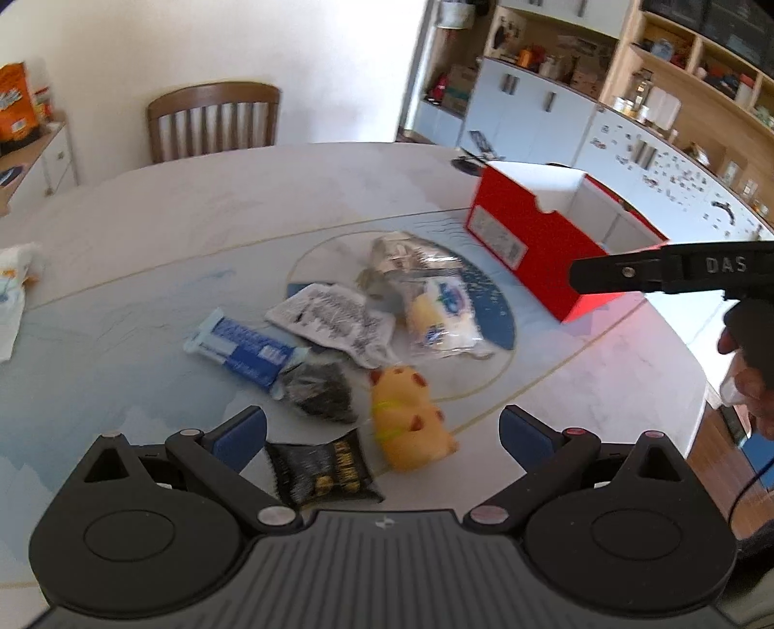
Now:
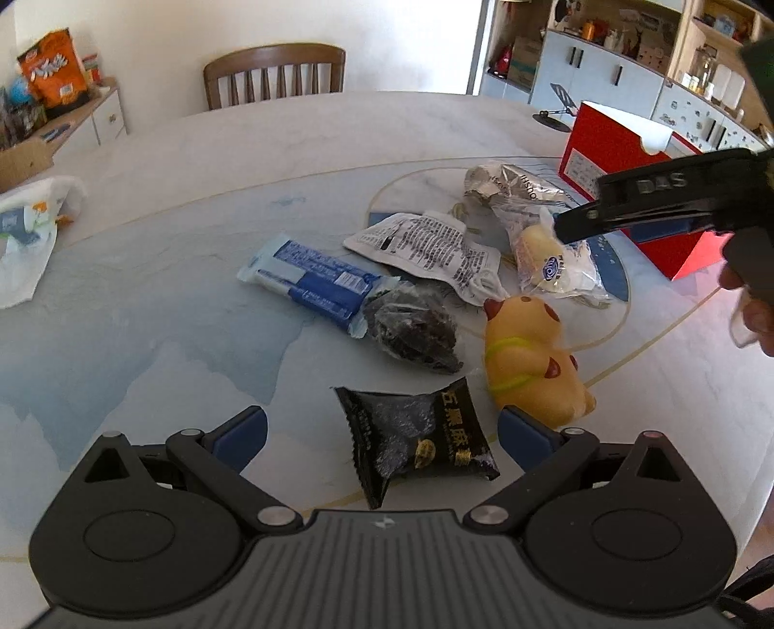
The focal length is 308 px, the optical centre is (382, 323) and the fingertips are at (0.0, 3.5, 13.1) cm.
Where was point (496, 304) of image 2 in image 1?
[378, 373]
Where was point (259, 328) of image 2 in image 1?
[203, 391]
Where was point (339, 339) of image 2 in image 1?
[263, 400]
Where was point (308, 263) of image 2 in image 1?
[238, 338]
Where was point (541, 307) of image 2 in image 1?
[410, 376]
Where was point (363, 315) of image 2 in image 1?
[280, 382]
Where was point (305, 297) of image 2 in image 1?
[236, 368]
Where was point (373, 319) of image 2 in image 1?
[287, 387]
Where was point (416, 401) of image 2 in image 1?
[317, 449]
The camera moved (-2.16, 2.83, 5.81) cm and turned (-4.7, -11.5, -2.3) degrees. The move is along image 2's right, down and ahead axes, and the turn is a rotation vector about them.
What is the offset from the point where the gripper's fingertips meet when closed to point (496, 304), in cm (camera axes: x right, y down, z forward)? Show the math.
In image 1: (378, 373)
Lens distortion: too large to triangulate
Estimated depth ≈ 15.0 cm
Right of the camera ≈ 5.8 cm
Down from the camera ≈ -1.0 cm
From the fingertips = (right, down, depth) − fingertips = (5.8, -1.0, 15.0) − (0.0, 3.5, 13.1) = (5.8, -4.5, 1.9) cm
If I closed now, would that point be between the fingertips? no
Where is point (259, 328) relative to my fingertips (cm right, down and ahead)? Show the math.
In image 1: (203, 391)
Lens distortion: too large to triangulate
Estimated depth ≈ 18.0 cm
Right of the camera ≈ -7.6 cm
Down from the camera ≈ 0.3 cm
From the fingertips = (right, down, depth) − fingertips = (-7.6, 0.3, 18.0) − (0.0, 3.5, 13.1) = (-7.6, -3.2, 4.9) cm
If I closed now, would that point be between the fingertips? no
